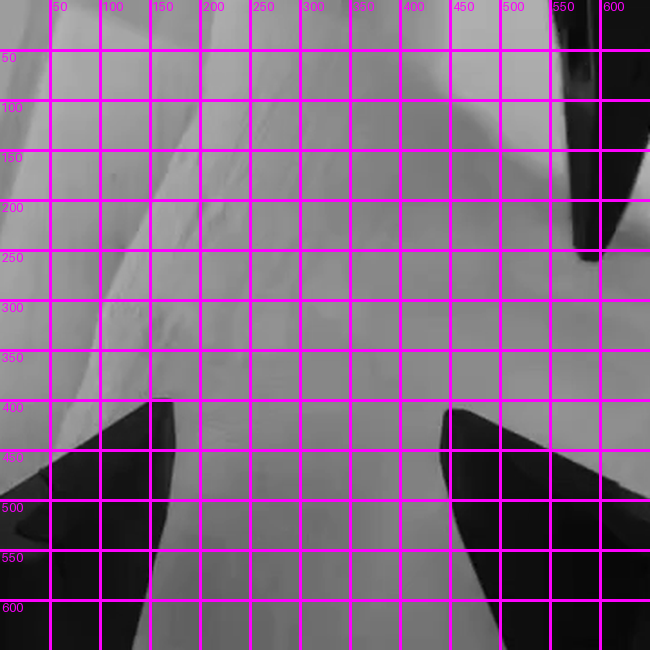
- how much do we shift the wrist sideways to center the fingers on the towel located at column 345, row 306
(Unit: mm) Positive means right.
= +15
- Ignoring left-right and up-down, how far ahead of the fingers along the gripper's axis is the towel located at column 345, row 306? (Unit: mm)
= 63
